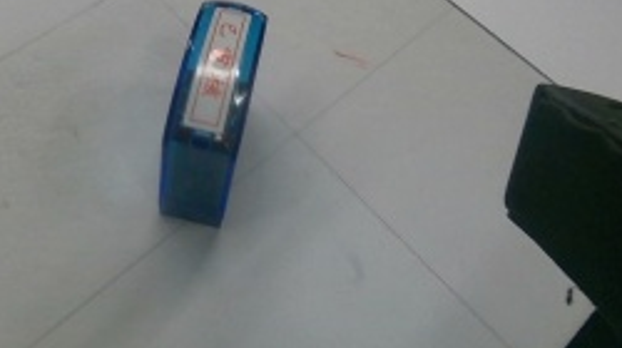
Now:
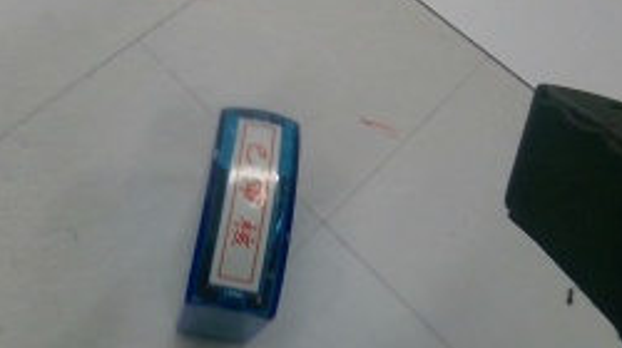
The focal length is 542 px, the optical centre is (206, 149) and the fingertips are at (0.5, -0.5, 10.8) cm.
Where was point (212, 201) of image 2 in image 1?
[188, 66]
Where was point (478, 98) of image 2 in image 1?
[443, 39]
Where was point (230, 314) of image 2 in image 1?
[199, 154]
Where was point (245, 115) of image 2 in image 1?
[221, 5]
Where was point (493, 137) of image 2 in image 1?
[454, 73]
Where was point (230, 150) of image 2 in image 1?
[205, 31]
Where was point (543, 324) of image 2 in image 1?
[491, 227]
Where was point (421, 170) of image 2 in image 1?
[387, 96]
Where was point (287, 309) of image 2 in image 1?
[258, 202]
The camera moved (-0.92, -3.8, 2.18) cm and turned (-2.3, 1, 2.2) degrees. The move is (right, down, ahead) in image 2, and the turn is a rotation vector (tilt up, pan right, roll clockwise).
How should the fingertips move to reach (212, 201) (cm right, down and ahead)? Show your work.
Same point in image 1: (188, 66)
Lens distortion: small
Without the rotation = (188, 66) rotated by (2.3, -1, -2.2) degrees = (175, 44)
Disparity in y = 44 - 201 = -157 px
Pixels from centre = 44 - 149 = -105 px
Depth = (focal length * move down - pixels from centre * move ahead) / disparity = (542 * (-3.8) - (-105) * 2.18) / (-157) = (-2059.6 - (-228.9)) / (-157) = -1830.7 / (-157) = 11.7 cm
Right of the camera = (x - centre x) * depth / focal length = (212 - 206) * 11.7 / 542 = 0.1 cm
Down from the camera = (y - centre y) * depth / focal length = (201 - 149) * 11.7 / 542 = 1.1 cm
Offset = (right, down, depth) - fingertips = (0.1, 1.1, 11.7) - (0.5, -0.5, 10.8) = (-0.4, 1.6, 0.9) cm
Would the fingertips close on that exact spot? maybe
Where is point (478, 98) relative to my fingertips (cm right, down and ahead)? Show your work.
Same point in image 1: (443, 39)
Lens distortion: small
Without the rotation = (443, 39) rotated by (2.3, -1, -2.2) degrees = (429, 8)
Disparity in y = 8 - 98 = -90 px
Pixels from centre = 8 - 149 = -141 px
Depth = (focal length * move down - pixels from centre * move ahead) / disparity = (542 * (-3.8) - (-141) * 2.18) / (-90) = (-2059.6 - (-307.38)) / (-90) = -1752.22 / (-90) = 19.5 cm
Right of the camera = (x - centre x) * depth / focal length = (478 - 206) * 19.5 / 542 = 9.8 cm
Down from the camera = (y - centre y) * depth / focal length = (98 - 149) * 19.5 / 542 = -1.8 cm
Offset = (right, down, depth) - fingertips = (9.8, -1.8, 19.5) - (0.5, -0.5, 10.8) = (9.3, -1.3, 8.7) cm
Would the fingertips close on that exact spot? no
